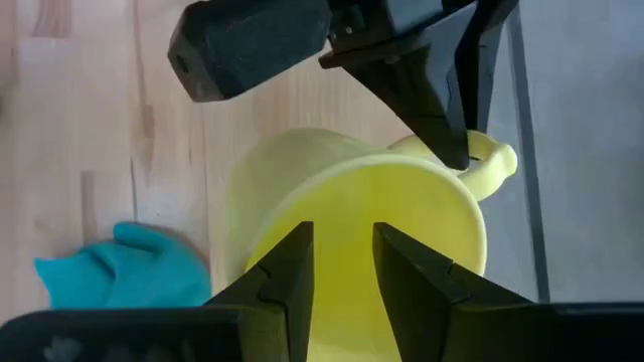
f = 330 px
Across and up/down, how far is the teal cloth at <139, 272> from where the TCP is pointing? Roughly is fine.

Left 16 centimetres, then down 11 centimetres.

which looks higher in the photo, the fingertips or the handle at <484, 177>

The handle at <484, 177>.

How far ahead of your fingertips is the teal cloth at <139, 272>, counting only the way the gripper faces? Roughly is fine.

13 centimetres.

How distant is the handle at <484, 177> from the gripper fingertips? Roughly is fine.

5 centimetres.

